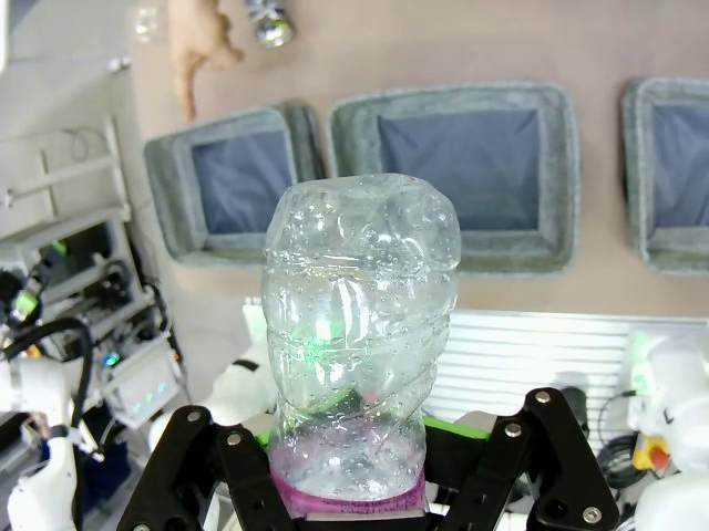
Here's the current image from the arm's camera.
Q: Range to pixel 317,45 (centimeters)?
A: ~50.3 centimeters
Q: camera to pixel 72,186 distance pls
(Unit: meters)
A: ~2.260 meters
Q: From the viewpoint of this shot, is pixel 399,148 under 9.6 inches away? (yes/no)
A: no
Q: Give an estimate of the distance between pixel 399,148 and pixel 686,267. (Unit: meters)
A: ~0.396 meters
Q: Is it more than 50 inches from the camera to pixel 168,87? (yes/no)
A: no
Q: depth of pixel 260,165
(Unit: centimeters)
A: ~60.4 centimeters
